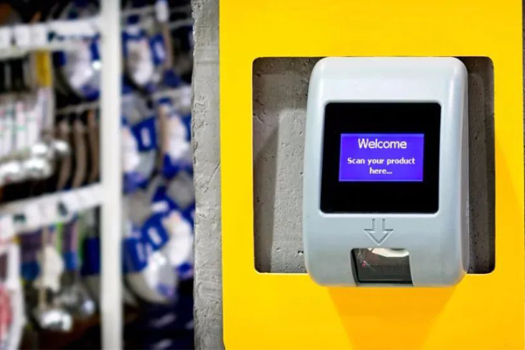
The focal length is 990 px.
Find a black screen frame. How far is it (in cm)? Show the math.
Location: (377, 189)
Edges: (326, 213), (435, 102)
Size in pixels = √((435 − 326)² + (213 − 102)²) = 156 px
Actual size ≈ 11.4 cm
Distance from the camera = focal length × actual size ÷ size in pixels = 990 × 11.4 ÷ 156 = 72.3 cm
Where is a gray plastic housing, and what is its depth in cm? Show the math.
Location: (406, 229)
Edges: (388, 285), (392, 58)
Size in pixels = √((392 − 388)² + (285 − 58)²) = 227 px
Actual size ≈ 16.8 cm
Distance from the camera = focal length × actual size ÷ size in pixels = 990 × 16.8 ÷ 227 = 73.3 cm
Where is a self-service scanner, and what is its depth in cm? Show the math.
Location: (387, 172)
Edges: (383, 284), (388, 59)
Size in pixels = √((388 − 383)² + (284 − 59)²) = 225 px
Actual size ≈ 16.7 cm
Distance from the camera = focal length × actual size ÷ size in pixels = 990 × 16.7 ÷ 225 = 73.5 cm
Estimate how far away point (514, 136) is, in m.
0.785
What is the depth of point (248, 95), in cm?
80.1
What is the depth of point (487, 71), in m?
0.795
